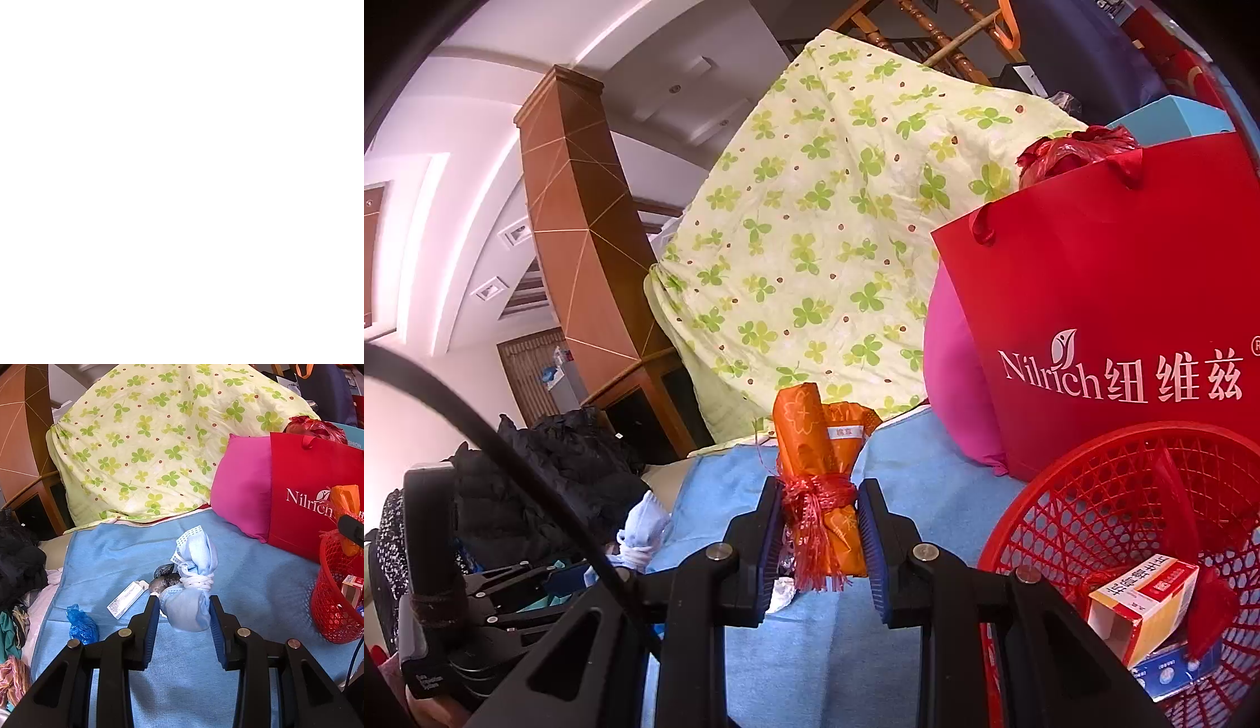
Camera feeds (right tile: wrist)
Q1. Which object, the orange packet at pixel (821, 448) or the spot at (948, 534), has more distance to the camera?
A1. spot at (948, 534)

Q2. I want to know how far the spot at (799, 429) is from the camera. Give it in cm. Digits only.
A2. 11.8

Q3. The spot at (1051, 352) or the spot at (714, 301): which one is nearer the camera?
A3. spot at (1051, 352)

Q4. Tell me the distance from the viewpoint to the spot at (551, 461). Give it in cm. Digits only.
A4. 68.7

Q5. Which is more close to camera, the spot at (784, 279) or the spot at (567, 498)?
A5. spot at (567, 498)

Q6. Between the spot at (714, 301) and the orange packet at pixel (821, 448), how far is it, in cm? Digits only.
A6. 115.1

